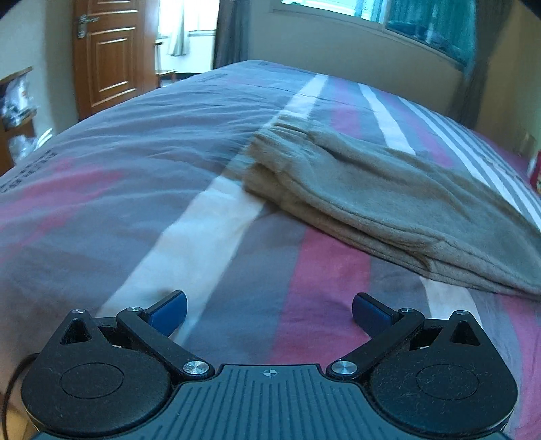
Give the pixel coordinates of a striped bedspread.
169,190
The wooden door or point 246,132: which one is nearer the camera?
Point 246,132 is closer.
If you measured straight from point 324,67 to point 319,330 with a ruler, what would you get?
roughly 182.9 cm
